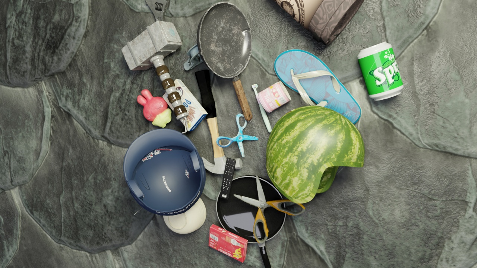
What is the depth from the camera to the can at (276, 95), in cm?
99.8
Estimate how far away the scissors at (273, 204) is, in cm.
106.3
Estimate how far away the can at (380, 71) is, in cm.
90.8
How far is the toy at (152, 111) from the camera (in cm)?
110.7
